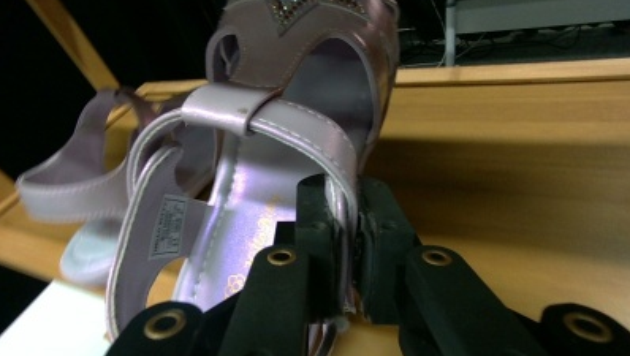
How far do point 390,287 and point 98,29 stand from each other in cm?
155.7

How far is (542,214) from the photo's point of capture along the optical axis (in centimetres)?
15.7

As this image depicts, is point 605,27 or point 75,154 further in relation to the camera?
point 605,27

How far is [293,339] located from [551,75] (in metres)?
0.25

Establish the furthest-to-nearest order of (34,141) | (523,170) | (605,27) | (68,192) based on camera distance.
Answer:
1. (605,27)
2. (34,141)
3. (523,170)
4. (68,192)

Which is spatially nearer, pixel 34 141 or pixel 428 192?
pixel 428 192

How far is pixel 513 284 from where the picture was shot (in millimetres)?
139

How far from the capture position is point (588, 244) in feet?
0.47

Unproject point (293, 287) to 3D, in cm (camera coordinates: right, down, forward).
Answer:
(-0.4, 2.0, 6.1)

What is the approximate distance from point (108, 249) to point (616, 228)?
0.794 feet

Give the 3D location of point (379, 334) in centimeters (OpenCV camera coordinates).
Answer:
(2.5, 6.1, 13.4)

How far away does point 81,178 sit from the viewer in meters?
0.20

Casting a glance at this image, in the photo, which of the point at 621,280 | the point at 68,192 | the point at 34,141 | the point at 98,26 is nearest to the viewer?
the point at 621,280

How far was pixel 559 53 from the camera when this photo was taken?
1.70m

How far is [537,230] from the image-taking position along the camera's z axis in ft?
0.50

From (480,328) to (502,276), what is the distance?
0.340 feet

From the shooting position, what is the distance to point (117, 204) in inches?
6.53

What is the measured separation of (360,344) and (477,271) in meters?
0.06

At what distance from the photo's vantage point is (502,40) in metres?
1.90

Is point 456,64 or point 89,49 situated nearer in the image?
point 89,49

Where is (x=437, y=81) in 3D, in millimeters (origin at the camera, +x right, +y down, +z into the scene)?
(89, -70, 252)

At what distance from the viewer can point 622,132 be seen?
18.0 centimetres

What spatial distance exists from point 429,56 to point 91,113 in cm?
198.9
